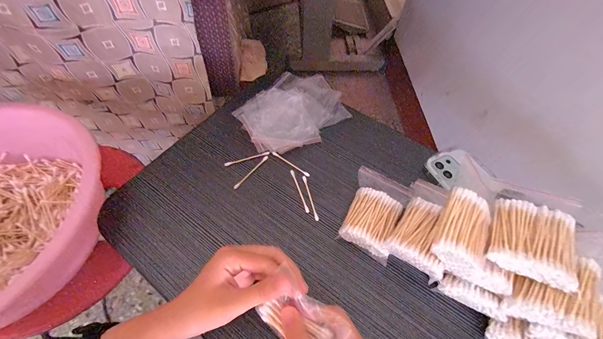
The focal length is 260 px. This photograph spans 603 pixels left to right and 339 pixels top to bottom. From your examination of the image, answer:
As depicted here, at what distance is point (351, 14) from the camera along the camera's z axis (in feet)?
4.87

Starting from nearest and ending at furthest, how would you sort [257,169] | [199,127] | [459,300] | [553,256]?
[553,256]
[459,300]
[257,169]
[199,127]

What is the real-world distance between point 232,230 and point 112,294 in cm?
20.8

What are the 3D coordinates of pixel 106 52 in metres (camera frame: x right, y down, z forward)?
(-0.338, -0.203, 0.455)

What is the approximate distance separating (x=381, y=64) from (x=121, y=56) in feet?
3.67

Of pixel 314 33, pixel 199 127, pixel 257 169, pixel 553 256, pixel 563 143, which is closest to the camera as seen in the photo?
pixel 553 256

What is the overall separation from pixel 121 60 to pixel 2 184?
27.0cm

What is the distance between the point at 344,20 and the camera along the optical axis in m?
1.44

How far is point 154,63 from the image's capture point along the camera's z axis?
0.50 m

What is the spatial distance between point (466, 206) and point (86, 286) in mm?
497

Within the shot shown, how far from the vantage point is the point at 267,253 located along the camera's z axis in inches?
9.95

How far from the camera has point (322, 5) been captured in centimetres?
95.6

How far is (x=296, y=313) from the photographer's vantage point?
0.795 feet

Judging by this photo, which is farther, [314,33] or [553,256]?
[314,33]

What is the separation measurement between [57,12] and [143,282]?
40.8 centimetres

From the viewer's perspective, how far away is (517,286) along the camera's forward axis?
257 millimetres

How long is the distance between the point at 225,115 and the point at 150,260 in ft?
0.81

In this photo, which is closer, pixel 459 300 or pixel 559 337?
pixel 559 337

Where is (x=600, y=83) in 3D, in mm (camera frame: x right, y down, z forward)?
(677, -196, 595)

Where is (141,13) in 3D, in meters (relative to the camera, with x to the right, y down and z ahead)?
(-0.265, -0.259, 0.435)

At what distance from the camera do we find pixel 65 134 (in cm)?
46.1

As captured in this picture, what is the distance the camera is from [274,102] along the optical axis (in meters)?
0.46

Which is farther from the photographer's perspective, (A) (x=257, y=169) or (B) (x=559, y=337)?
(A) (x=257, y=169)
